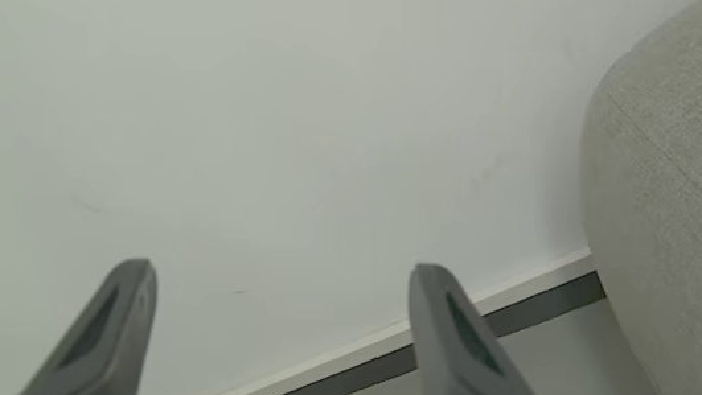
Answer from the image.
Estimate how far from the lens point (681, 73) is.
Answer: ~38.7 centimetres
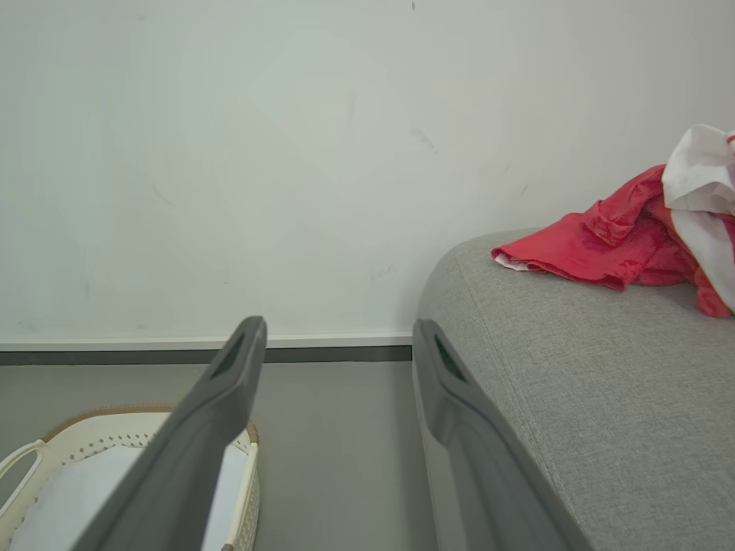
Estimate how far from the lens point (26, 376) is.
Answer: ~74.7 centimetres
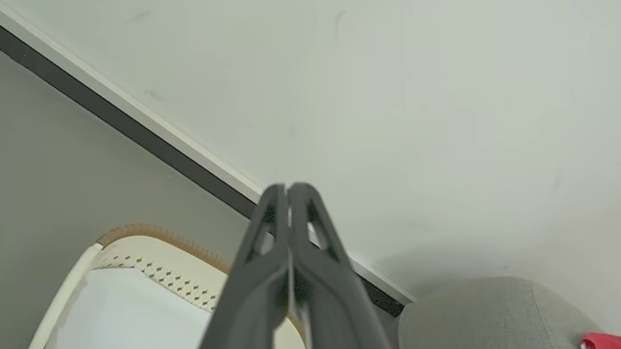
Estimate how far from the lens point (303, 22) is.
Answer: ~57.9 centimetres
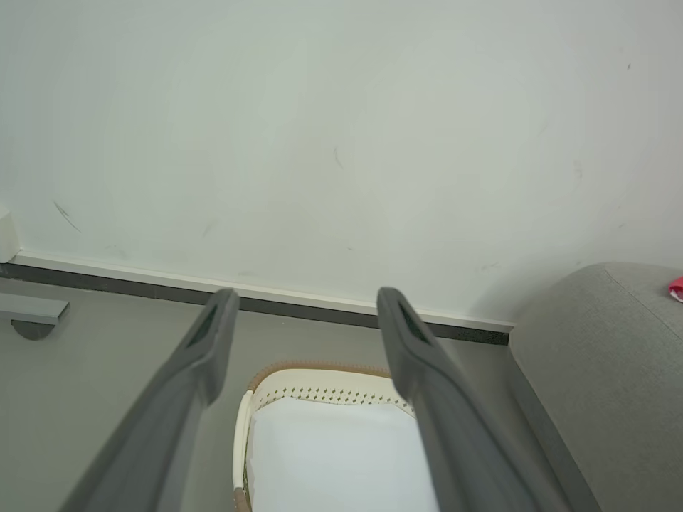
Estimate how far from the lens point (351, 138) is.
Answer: ~59.2 centimetres
